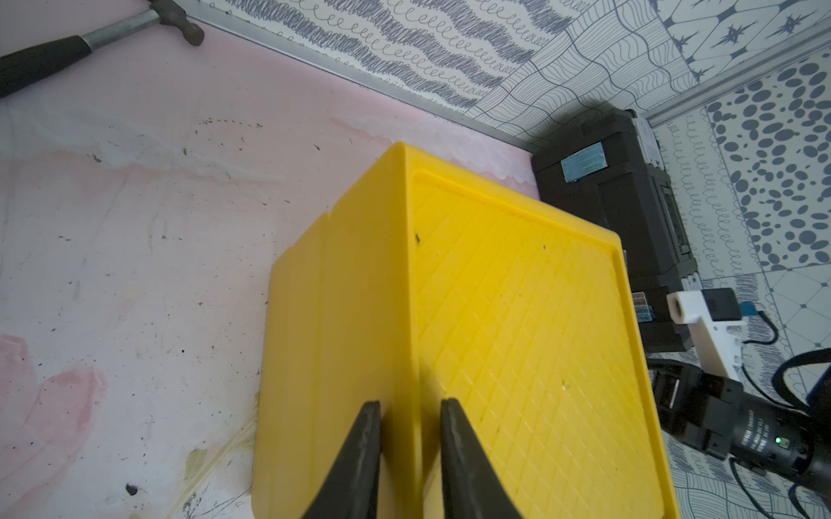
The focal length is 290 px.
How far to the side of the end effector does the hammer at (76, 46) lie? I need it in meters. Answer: 0.261 meters left
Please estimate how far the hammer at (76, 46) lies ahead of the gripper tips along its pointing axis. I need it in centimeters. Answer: 20.9 centimeters
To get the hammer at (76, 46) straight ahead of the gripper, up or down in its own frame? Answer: up
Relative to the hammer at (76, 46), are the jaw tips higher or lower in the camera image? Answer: lower
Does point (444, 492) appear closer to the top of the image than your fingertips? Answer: no
